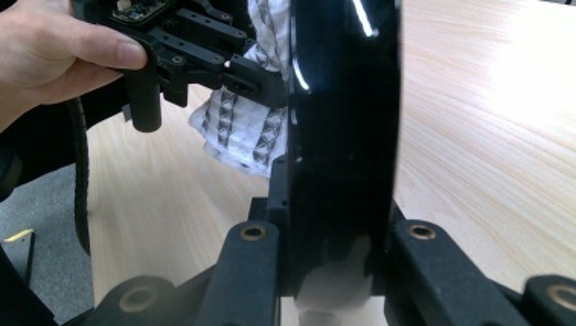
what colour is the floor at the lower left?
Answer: grey
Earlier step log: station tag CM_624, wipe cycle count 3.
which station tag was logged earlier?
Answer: CM_624
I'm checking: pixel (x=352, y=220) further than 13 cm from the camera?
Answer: No
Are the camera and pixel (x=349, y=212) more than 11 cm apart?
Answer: No
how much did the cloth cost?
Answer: Can't tell the cloth's price from a photo.
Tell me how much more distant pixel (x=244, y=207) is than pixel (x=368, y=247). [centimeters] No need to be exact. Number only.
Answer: 23
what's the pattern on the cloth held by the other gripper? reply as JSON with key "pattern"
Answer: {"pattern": "dark patterned stripes"}
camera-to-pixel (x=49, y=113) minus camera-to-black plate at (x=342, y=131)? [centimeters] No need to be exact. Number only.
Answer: 107
